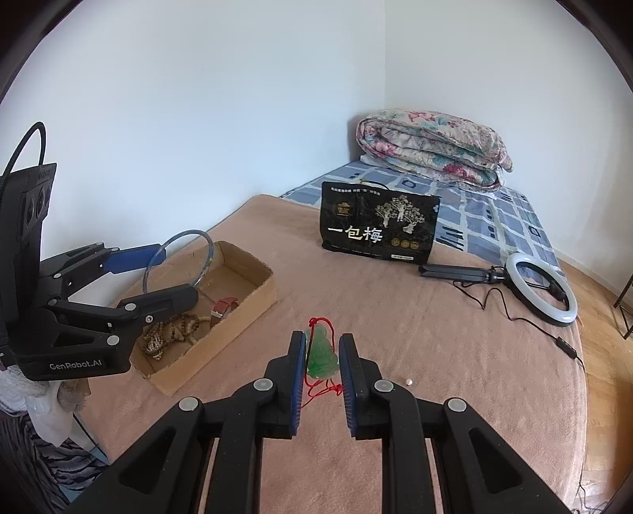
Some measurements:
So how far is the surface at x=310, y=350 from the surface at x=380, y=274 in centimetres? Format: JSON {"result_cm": 37.0}
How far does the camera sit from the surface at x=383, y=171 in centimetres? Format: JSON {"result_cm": 103.0}
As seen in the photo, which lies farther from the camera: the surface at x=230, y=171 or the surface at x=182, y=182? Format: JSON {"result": "surface at x=230, y=171"}
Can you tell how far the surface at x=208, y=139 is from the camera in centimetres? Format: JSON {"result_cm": 49.8}
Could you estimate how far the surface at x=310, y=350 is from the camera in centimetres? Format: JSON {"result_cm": 12.1}
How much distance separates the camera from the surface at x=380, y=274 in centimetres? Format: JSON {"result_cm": 46.6}
